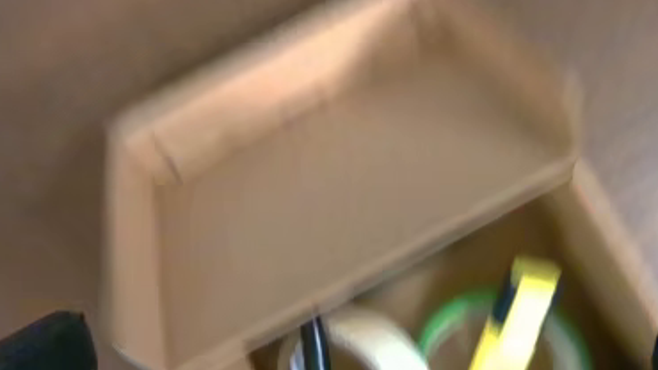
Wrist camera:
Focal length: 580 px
the pale tape roll near 365,333 fingertip range	7.2 inches
